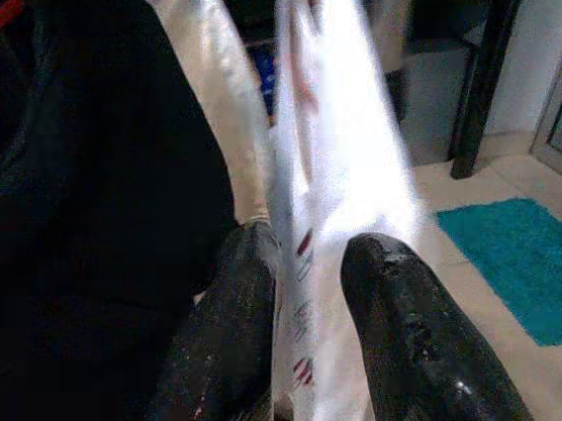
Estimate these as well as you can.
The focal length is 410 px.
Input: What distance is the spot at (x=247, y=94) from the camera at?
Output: approx. 32.4 cm
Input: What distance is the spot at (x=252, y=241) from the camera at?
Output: approx. 8.3 cm
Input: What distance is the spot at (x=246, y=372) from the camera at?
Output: approx. 6.0 cm
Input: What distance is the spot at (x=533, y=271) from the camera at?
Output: approx. 100.6 cm
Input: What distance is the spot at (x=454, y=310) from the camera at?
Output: approx. 6.7 cm
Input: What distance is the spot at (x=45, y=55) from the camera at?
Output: approx. 18.1 cm
